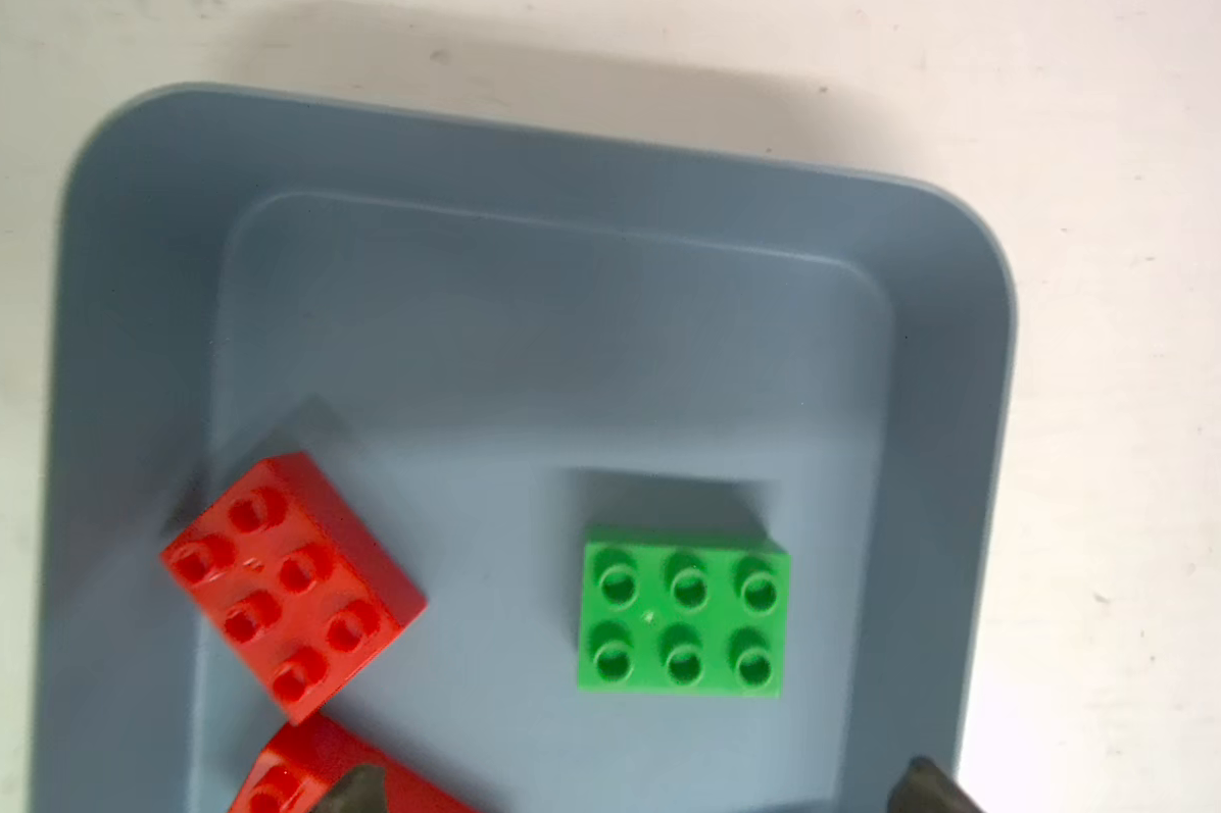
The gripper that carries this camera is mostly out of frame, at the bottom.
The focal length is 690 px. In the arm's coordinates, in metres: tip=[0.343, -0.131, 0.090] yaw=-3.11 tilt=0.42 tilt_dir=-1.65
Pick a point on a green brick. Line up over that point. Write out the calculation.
Green brick: pixel (682, 617)
Going straight down, the gripper lands at: (636, 625)
Gap right in the image ≈ 0.010 m
Gap up in the image ≈ 0.002 m
Image right, in the arm's axes = (cos(yaw), sin(yaw)) = (cos(-3.11), sin(-3.11)) = (-1.000, -0.032)
Image up, in the arm's axes = (-sin(yaw), cos(yaw)) = (0.032, -1.000)
Move = gap right · image right + gap up · image up = 0.010 · (-1.000, -0.032) + 0.002 · (0.032, -1.000) = (-0.010, -0.002) m
New position = tip + move = (0.343, -0.131) + (-0.010, -0.002) = (0.333, -0.133) m
Distance to move = √((-0.010)² + (-0.002)²) = 0.010 m
Lined up to begin with (within 0.02 m)? 0.010 < 0.02, so yes
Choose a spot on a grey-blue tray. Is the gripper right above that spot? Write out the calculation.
Grey-blue tray: pixel (552, 333)
Going straight down, the gripper lands at: (636, 625)
Gap right in the image ≈ -0.020 m
Gap up in the image ≈ 0.064 m
Image right, in the arm's axes = (cos(yaw), sin(yaw)) = (cos(-3.11), sin(-3.11)) = (-1.000, -0.032)
Image up, in the arm's axes = (-sin(yaw), cos(yaw)) = (0.032, -1.000)
Move = gap right · image right + gap up · image up = -0.020 · (-1.000, -0.032) + 0.064 · (0.032, -1.000) = (0.022, -0.063) m
New position = tip + move = (0.343, -0.131) + (0.022, -0.063) = (0.365, -0.194) m
Distance to move = √(0.022² + (-0.063)²) = 0.067 m
Lined up (within 0.02 m)? 0.067 ≥ 0.02, so no
